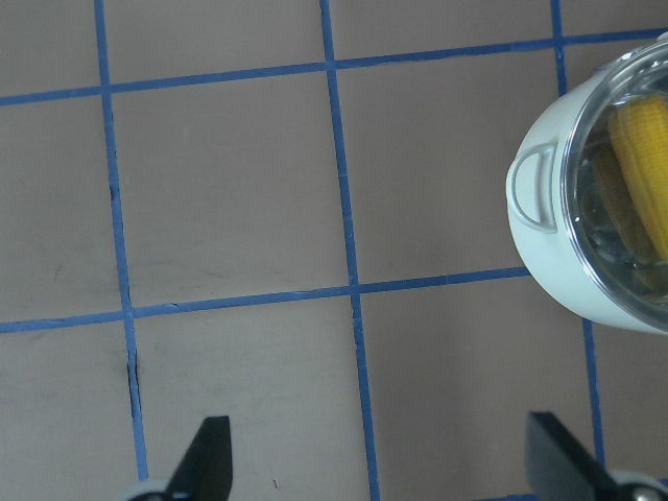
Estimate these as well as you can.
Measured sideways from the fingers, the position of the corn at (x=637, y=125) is 24.8 centimeters right.
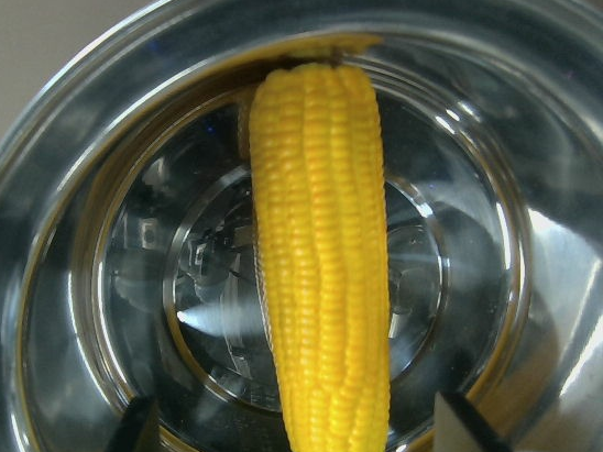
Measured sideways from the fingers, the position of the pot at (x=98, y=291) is 7.4 centimeters left.
